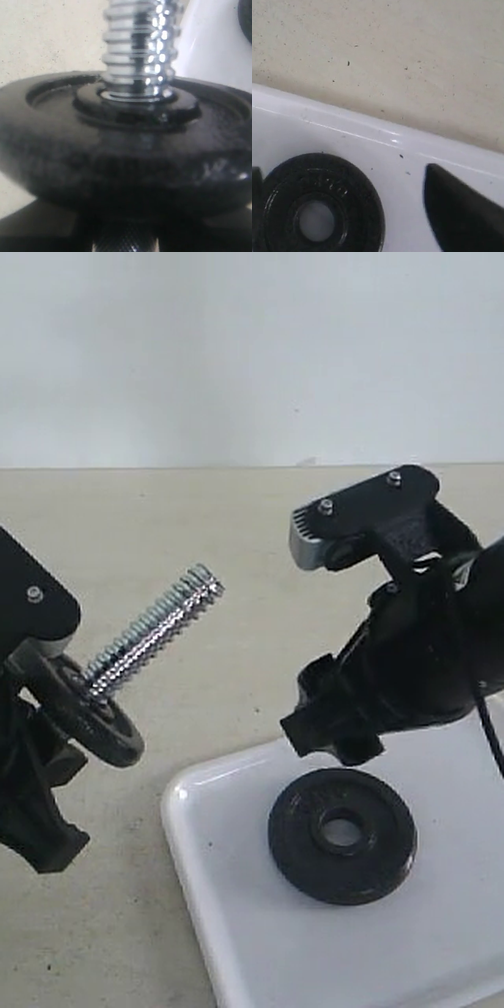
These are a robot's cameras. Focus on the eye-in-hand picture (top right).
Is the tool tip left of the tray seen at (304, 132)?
no
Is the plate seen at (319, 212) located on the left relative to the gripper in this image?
yes
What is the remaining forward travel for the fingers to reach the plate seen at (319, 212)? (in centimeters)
6.4 centimeters ahead.
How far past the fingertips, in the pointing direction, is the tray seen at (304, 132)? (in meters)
Approx. 0.098 meters.
